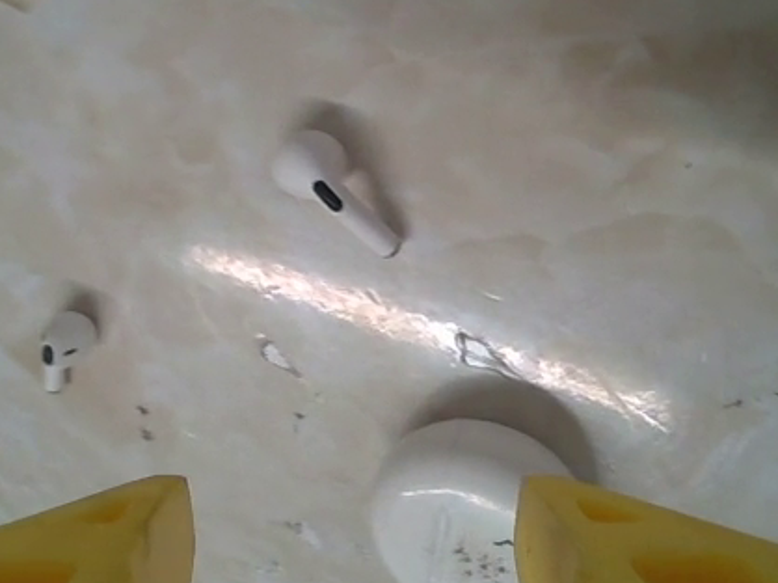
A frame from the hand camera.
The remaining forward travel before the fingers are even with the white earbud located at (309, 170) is 7.2 centimetres.
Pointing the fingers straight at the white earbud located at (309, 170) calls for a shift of 0.9 centimetres left and 1.9 centimetres up.
